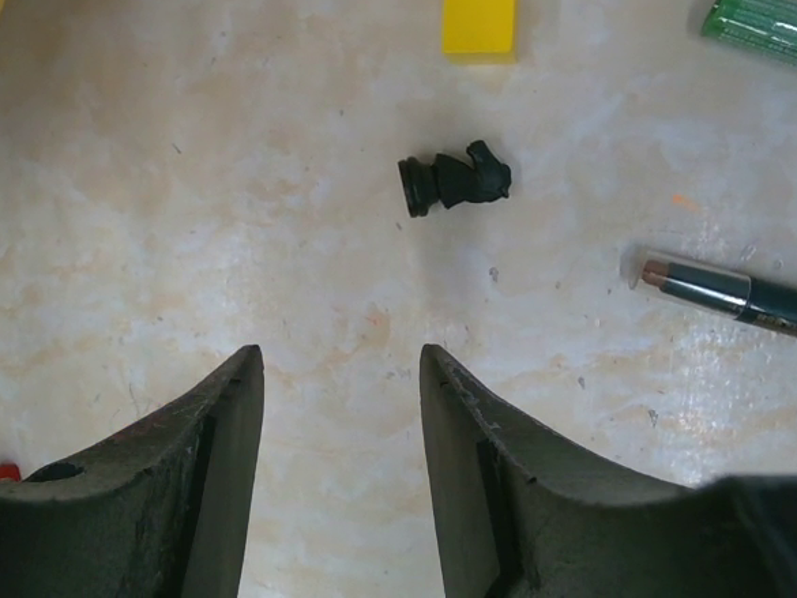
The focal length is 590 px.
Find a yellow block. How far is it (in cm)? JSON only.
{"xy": [478, 19], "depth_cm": 20.6}
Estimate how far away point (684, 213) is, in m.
0.219
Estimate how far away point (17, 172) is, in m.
0.309
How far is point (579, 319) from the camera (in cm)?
23.6
